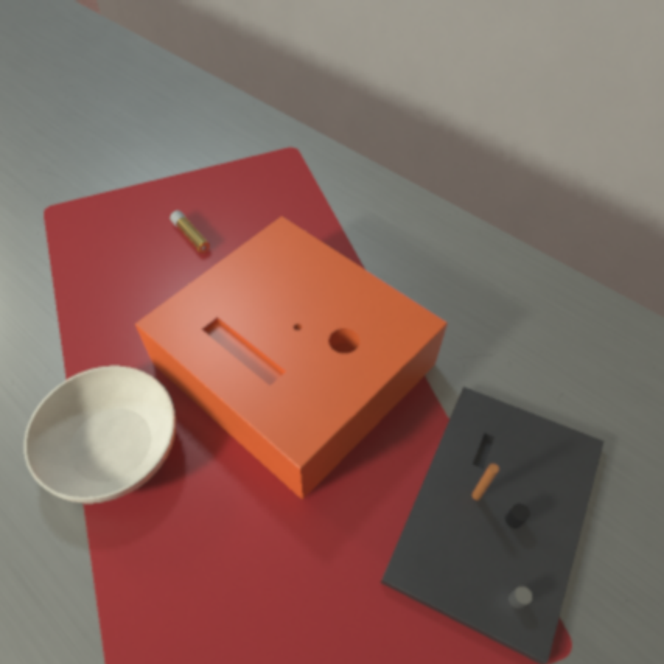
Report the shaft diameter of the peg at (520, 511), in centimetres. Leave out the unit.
0.9
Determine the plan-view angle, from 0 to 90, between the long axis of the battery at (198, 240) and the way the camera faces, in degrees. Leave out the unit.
39
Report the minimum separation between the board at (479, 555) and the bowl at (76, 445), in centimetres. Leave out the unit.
13.5
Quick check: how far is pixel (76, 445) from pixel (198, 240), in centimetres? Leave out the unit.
17.6
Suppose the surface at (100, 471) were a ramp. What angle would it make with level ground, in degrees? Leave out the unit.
0
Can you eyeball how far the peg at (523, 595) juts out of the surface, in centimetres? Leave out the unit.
1.1
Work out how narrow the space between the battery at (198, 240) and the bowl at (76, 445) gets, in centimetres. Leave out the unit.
12.2
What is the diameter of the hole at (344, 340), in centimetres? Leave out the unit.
1.9
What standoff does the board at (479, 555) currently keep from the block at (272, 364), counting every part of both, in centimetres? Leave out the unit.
2.5
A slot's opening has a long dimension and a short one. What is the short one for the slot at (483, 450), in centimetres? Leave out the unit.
0.6
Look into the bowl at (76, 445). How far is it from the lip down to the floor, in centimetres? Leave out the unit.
2.1
